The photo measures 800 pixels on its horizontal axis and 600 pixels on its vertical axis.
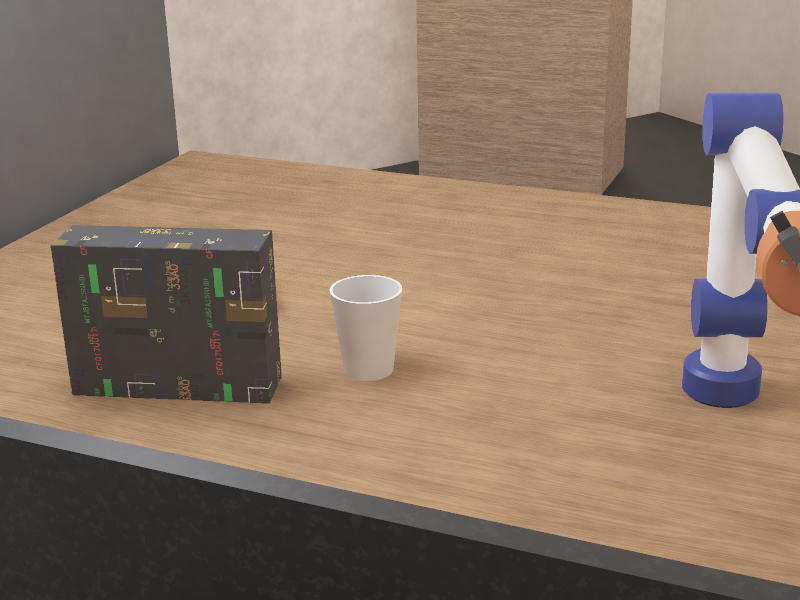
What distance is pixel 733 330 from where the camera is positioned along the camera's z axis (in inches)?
47.98

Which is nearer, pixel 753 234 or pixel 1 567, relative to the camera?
pixel 1 567

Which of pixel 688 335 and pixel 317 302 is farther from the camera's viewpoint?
pixel 317 302

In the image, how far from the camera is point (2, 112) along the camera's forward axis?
1715 mm

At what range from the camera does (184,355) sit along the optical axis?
126.2 centimetres

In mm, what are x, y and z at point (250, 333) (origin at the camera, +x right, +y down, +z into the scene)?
(-152, 34, 1242)

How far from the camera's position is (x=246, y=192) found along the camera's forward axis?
1908mm

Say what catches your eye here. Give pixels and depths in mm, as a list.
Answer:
- box [169,312]: 1244 mm

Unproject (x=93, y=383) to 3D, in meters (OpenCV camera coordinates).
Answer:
(-0.324, 0.088, 1.289)

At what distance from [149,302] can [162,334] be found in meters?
0.04

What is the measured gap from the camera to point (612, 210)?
1798 millimetres

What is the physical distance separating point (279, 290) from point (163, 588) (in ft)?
2.70

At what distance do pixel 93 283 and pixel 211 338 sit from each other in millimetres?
132

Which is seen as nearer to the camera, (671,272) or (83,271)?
(83,271)

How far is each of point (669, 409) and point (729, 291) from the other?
13.5 centimetres

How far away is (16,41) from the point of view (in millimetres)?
1722

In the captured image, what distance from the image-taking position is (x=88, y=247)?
1.23 metres

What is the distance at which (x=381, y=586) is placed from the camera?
0.68 m
